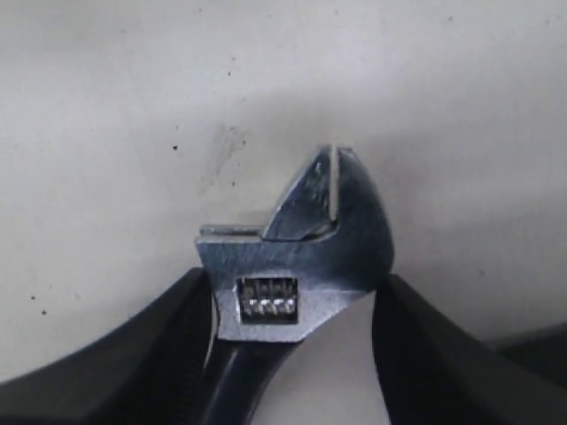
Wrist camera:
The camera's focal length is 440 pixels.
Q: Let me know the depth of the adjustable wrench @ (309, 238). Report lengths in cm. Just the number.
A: 11.4
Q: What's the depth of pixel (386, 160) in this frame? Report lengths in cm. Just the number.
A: 13.6
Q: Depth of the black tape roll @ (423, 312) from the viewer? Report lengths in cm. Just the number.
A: No black tape roll in view
